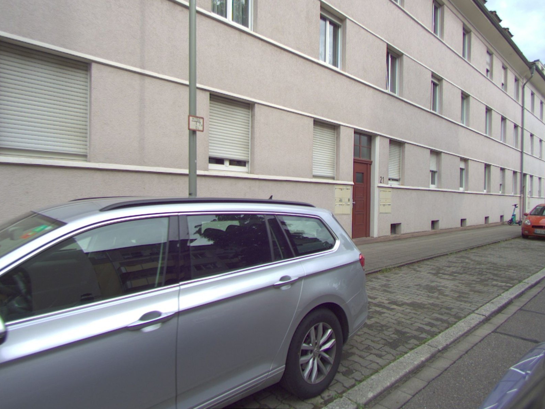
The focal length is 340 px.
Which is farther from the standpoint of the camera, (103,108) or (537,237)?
(537,237)

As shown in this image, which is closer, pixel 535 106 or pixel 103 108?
pixel 103 108

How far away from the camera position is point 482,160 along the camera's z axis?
18.3 m

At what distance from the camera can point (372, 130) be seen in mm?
10751

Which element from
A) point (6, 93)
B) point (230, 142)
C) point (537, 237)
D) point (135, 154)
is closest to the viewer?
point (6, 93)

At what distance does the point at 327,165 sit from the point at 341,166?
0.46 m

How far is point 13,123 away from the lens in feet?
14.7

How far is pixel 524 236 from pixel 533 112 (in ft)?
50.5

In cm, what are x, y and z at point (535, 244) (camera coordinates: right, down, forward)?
(926, 135, 1263)

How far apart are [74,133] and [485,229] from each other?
57.7ft

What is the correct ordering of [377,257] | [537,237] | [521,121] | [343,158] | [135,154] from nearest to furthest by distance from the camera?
[135,154]
[377,257]
[343,158]
[537,237]
[521,121]

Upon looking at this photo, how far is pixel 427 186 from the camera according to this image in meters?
13.7

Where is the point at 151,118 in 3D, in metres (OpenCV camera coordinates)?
(-2.11, -1.43, 5.74)

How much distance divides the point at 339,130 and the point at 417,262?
12.8 ft

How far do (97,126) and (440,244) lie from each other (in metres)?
10.2

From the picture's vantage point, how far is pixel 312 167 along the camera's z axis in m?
8.80

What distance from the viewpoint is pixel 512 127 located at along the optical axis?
22.3 m

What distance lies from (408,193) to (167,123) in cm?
959

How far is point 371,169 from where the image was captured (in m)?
11.2

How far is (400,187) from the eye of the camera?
12197 millimetres

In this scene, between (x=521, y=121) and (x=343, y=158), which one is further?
(x=521, y=121)

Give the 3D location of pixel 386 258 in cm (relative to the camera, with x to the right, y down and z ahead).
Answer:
(269, 122, 823)

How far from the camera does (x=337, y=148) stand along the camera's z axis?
9.77 m
